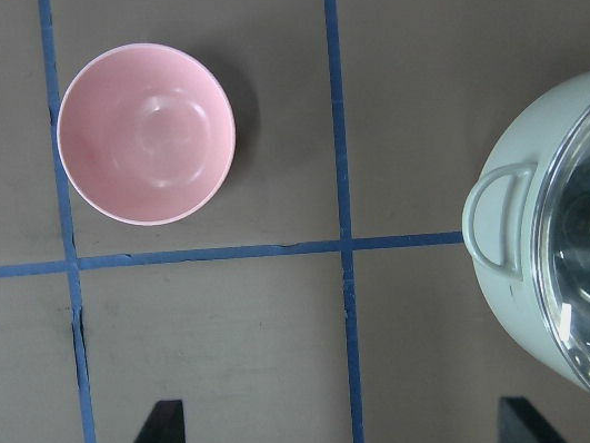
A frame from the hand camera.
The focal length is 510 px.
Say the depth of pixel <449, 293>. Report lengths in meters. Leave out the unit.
0.442
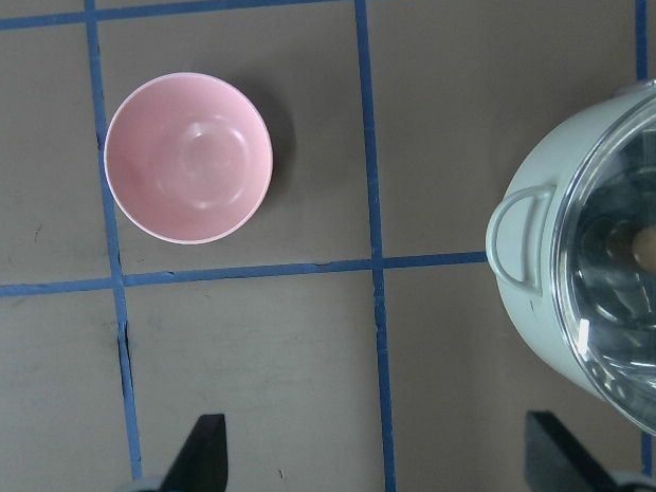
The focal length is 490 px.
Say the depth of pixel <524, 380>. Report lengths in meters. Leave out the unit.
0.448
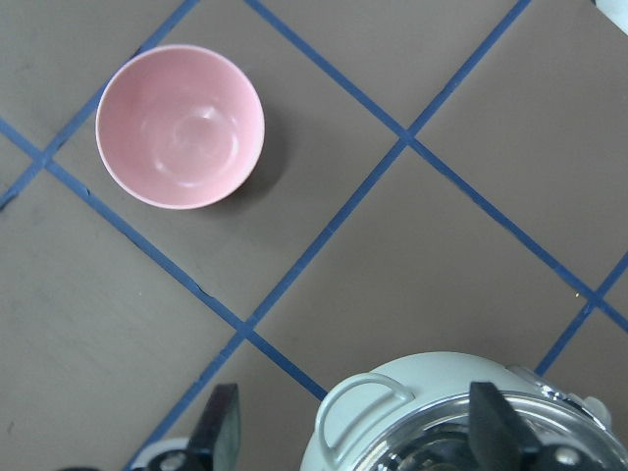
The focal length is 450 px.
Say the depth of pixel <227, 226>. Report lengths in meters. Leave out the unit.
0.421
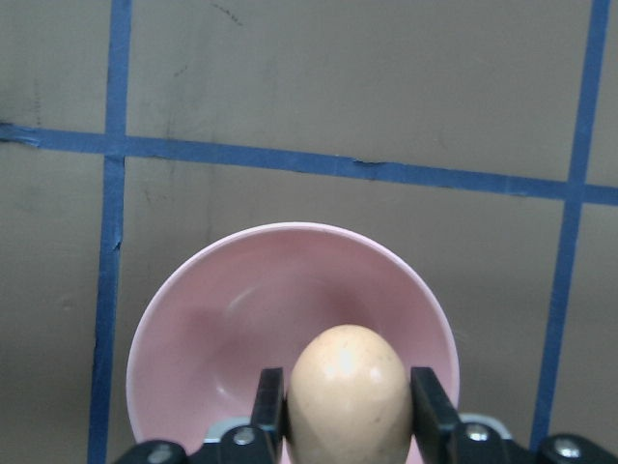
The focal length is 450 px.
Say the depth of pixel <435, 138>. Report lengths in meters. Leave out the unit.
0.231
